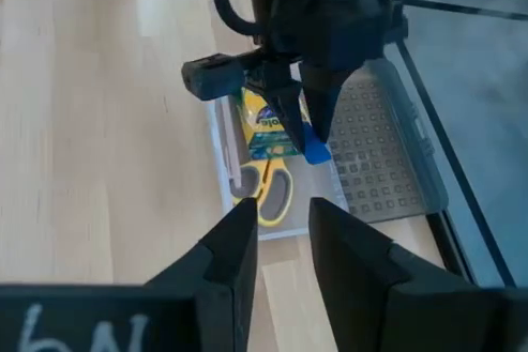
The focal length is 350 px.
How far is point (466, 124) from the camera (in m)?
1.914
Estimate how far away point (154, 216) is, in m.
0.338
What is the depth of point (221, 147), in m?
0.381
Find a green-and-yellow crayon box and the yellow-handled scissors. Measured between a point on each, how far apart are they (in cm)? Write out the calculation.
Green-and-yellow crayon box: pixel (270, 144), depth ≈ 39.3 cm
Yellow-handled scissors: pixel (265, 174), depth ≈ 38.5 cm
Difference in the image plane ≈ 3.4 cm
Depth difference = 39.3 - 38.5 = 0.8 cm
Total distance = √(difference in the image plane² + depth difference²) = √(3.4² + 0.8²) = 3.5 cm
